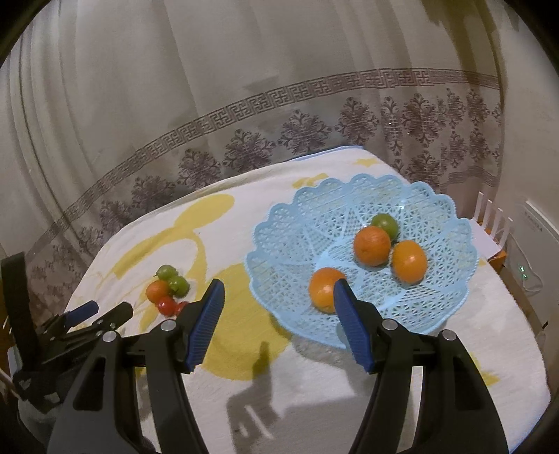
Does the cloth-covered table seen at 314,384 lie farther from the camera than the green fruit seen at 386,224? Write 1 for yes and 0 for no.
0
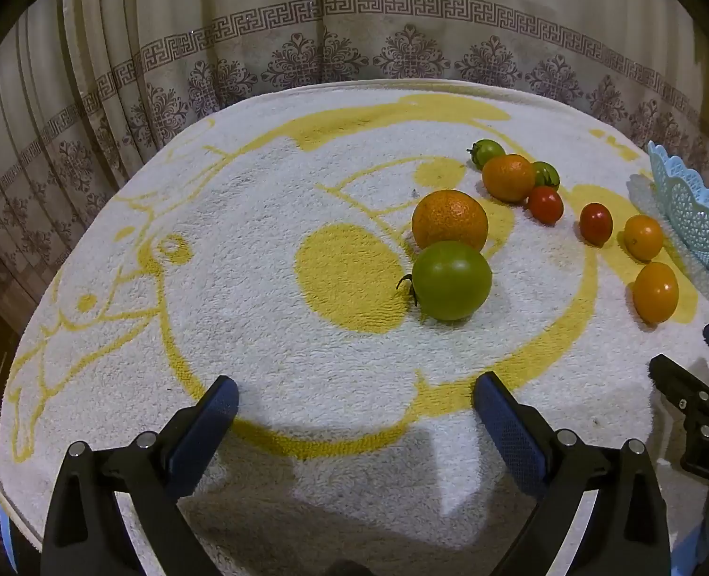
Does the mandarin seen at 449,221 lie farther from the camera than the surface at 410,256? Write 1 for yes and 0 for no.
0
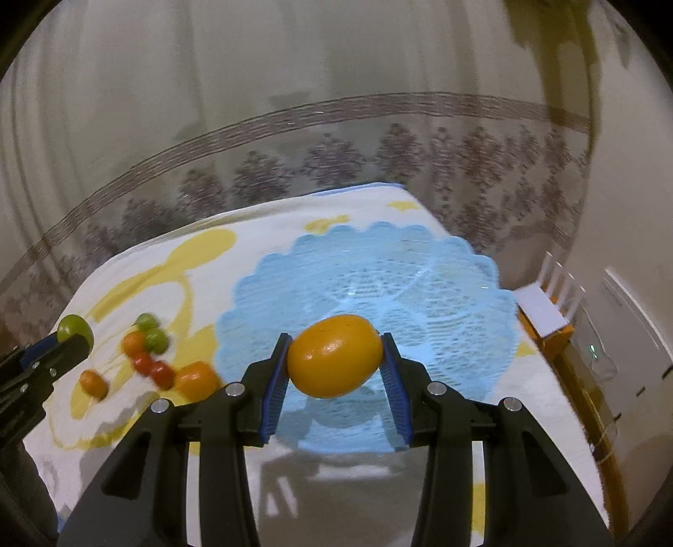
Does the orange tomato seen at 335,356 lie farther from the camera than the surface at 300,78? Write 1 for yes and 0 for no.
0
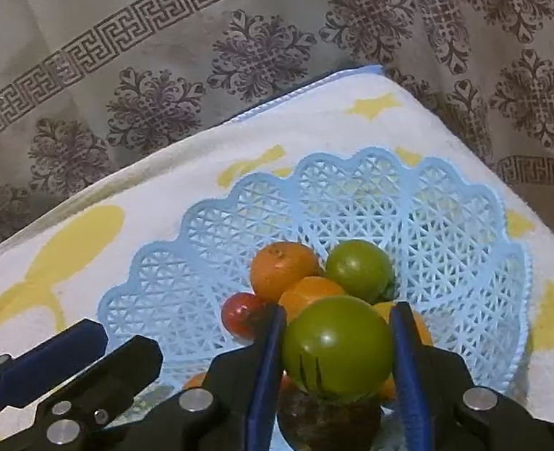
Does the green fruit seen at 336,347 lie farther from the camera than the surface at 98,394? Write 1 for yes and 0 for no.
0
